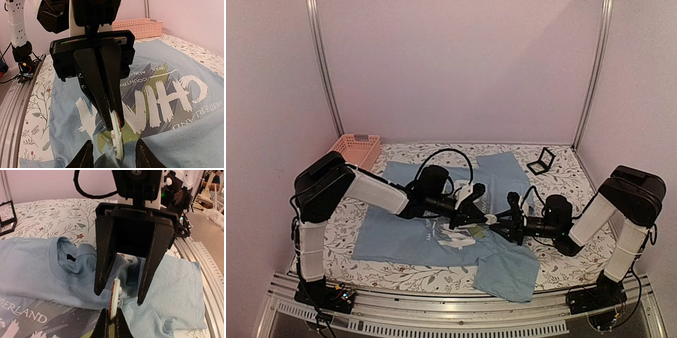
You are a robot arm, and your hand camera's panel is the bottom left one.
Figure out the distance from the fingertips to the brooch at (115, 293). 0.022 metres
